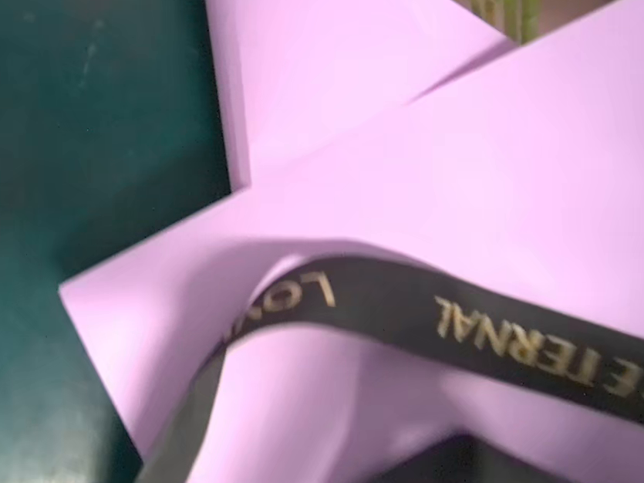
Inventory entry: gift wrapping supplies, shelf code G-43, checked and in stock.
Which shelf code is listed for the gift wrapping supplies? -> Shelf code G-43
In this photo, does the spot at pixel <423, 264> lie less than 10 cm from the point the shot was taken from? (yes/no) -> no
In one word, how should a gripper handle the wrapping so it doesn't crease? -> Gently
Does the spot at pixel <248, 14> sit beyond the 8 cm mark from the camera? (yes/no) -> yes
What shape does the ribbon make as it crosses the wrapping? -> It is a long, flat strip that bends in a curved arch.
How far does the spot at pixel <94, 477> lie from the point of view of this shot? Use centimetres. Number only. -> 15.3
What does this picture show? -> It shows a close-up of folded pink-purple wrapping with a dark ribbon printed with gold lettering, against a dark green surface.
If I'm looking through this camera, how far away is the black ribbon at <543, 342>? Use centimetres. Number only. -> 18.6
